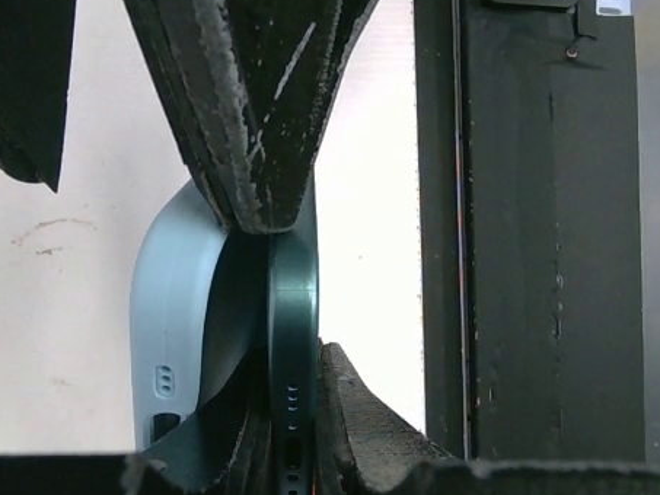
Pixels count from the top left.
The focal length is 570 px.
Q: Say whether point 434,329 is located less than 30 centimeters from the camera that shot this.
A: No.
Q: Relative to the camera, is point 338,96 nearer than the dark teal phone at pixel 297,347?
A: No.
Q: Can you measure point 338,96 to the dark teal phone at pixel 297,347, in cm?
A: About 31.1 centimeters, straight-line.
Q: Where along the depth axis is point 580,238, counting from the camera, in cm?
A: About 41.3 centimeters from the camera.
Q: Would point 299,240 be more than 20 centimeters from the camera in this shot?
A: No.
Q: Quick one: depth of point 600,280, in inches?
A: Roughly 16.3 inches from the viewpoint.
